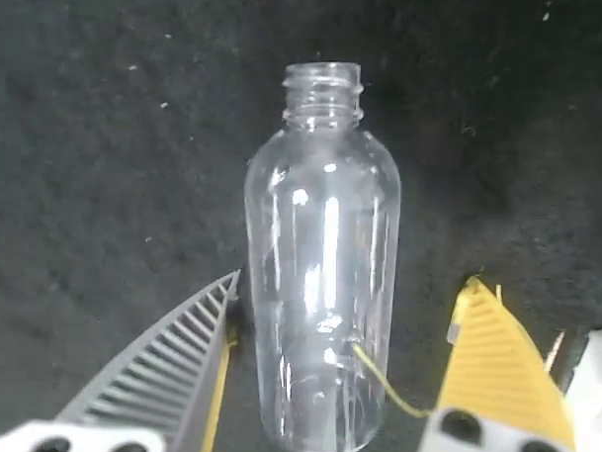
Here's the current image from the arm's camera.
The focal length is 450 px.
point (18,100) distance to camera ... 0.152 meters
point (522,310) camera distance ... 0.154 meters
point (418,369) distance from lens ... 0.171 meters
